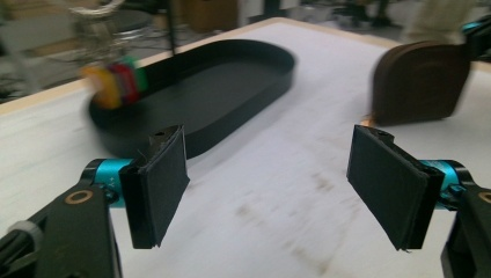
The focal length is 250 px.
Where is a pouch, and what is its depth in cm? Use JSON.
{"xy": [419, 81], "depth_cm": 26.8}
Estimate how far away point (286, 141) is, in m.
0.266
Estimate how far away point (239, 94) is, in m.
0.339
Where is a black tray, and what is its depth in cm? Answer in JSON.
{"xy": [232, 86], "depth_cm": 35.6}
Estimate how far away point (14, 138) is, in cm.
25.9
